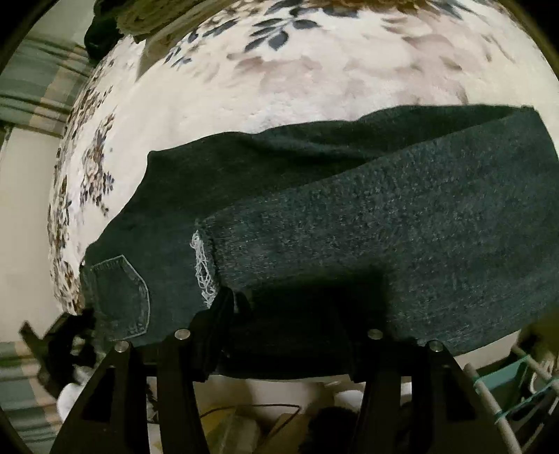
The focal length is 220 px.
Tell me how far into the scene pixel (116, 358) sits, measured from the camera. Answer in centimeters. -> about 5.5 centimeters
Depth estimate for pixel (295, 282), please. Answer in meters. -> about 0.117 meters
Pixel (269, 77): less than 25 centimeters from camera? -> yep
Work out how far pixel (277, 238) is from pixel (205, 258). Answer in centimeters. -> about 5.4 centimeters
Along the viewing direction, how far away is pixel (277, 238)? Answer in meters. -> about 0.122 meters
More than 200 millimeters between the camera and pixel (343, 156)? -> nope
